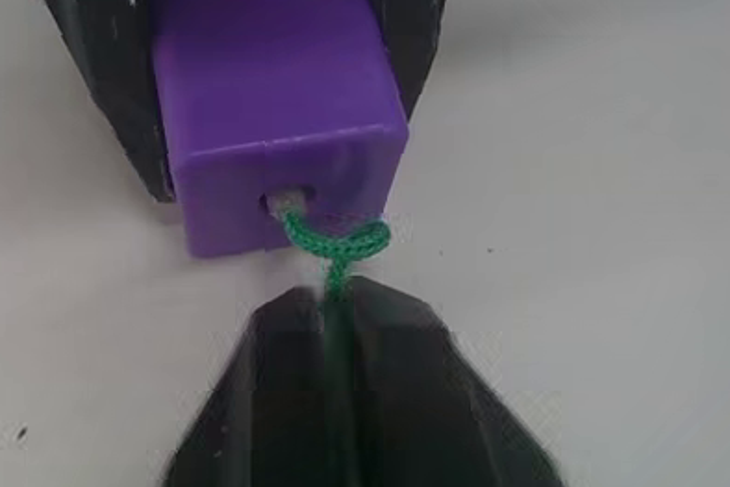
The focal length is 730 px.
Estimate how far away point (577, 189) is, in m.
0.114
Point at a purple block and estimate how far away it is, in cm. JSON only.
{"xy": [278, 99], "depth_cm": 8.7}
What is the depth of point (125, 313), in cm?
10.5
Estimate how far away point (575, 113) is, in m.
0.120
